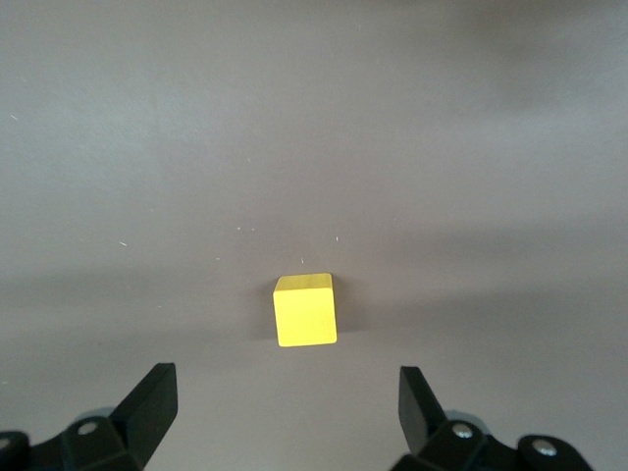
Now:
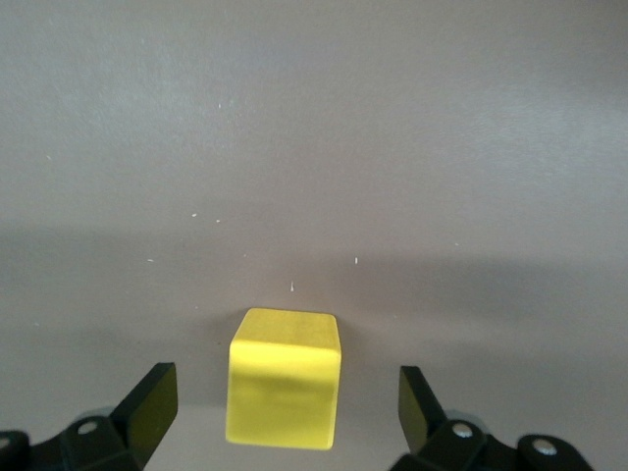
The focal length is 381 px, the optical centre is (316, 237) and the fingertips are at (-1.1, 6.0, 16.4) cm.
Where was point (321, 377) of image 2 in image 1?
[324, 304]
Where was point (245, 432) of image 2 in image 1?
[288, 338]
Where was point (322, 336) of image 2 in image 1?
[322, 283]
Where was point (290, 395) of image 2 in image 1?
[309, 316]
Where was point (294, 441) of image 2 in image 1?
[316, 340]
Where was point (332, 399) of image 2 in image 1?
[332, 315]
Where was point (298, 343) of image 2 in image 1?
[309, 288]
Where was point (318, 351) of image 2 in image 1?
[320, 290]
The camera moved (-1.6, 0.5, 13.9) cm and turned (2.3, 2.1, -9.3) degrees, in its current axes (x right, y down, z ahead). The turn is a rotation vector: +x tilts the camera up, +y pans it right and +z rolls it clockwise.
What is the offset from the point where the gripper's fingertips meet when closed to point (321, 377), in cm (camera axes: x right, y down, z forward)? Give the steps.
Match in image 1: (324, 304)
Lens distortion: small
Without the rotation = (324, 304) rotated by (-2.3, -2.1, 9.3) degrees = (298, 319)
Parallax in y = 319 - 377 = -58 px
Pixels from centre = 319 - 237 = 82 px
Depth = (focal length · move down - pixels from centre · move ahead) / parallax = (381 · 0.5 - 82 · 13.9) / (-58) = (190.5 - 1139.8) / (-58) = -949.3 / (-58) = 16.4 cm
Right of the camera = (x - centre x) · depth / focal length = (321 - 316) · 16.4 / 381 = 0.2 cm
Down from the camera = (y - centre y) · depth / focal length = (377 - 237) · 16.4 / 381 = 6.0 cm
From the fingertips = (right, down, depth) - fingertips = (0.2, 6.0, 16.4) - (-1.1, 6.0, 16.4) = (1.3, 0.0, 0.0) cm
Between the fingers? yes
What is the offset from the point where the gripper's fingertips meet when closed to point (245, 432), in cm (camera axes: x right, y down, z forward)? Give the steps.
Match in image 1: (288, 338)
Lens distortion: small
Without the rotation = (288, 338) rotated by (-2.3, -2.1, 9.3) degrees = (256, 348)
Parallax in y = 348 - 432 = -84 px
Pixels from centre = 348 - 237 = 111 px
Depth = (focal length · move down - pixels from centre · move ahead) / parallax = (381 · 0.5 - 111 · 13.9) / (-84) = (190.5 - 1542.9) / (-84) = -1352.4 / (-84) = 16.1 cm
Right of the camera = (x - centre x) · depth / focal length = (245 - 316) · 16.1 / 381 = -3.0 cm
Down from the camera = (y - centre y) · depth / focal length = (432 - 237) · 16.1 / 381 = 8.2 cm
From the fingertips = (right, down, depth) - fingertips = (-3.0, 8.2, 16.1) - (-1.1, 6.0, 16.4) = (-1.9, 2.2, -0.3) cm
Between the fingers? no
